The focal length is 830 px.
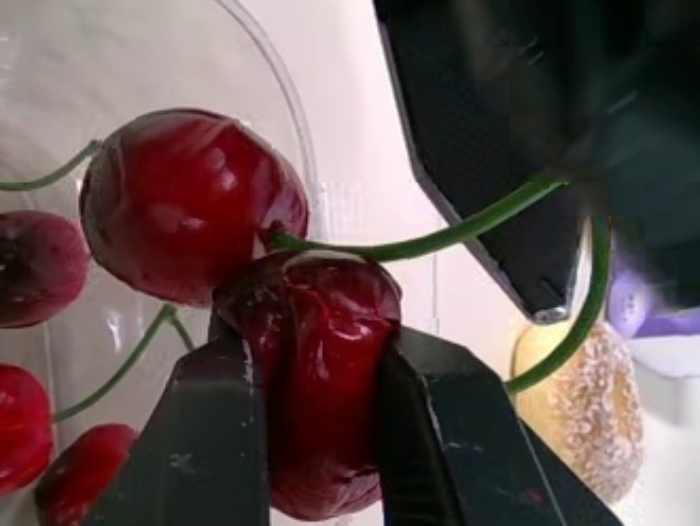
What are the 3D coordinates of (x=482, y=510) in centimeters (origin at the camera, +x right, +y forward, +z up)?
(1.0, 6.5, -1.9)

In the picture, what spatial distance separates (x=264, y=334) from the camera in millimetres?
89

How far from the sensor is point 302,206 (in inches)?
4.30

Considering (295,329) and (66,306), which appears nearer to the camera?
(295,329)

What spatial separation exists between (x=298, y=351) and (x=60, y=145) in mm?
145

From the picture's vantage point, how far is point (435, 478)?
0.069m

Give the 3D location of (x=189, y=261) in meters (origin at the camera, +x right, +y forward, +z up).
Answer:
(-0.020, 0.100, 0.000)

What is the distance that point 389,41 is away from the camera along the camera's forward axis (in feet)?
0.411

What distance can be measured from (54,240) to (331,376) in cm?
11.6

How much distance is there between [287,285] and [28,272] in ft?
0.351

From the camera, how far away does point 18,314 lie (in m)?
0.180

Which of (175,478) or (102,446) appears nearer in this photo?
(175,478)

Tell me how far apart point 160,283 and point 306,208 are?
0.022m

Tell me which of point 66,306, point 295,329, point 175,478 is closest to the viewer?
point 175,478

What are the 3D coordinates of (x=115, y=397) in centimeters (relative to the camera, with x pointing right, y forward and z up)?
(-6.2, 21.3, -3.6)

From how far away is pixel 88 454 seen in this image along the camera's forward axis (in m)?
0.190

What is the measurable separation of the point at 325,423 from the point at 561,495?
0.028 m

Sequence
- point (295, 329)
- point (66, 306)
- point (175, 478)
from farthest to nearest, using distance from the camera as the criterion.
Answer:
point (66, 306) > point (295, 329) > point (175, 478)

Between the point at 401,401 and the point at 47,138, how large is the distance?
155mm

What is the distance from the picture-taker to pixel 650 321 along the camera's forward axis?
0.456m

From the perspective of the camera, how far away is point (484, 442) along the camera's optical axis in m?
0.072

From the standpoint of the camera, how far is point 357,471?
93mm

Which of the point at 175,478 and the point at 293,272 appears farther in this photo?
the point at 293,272
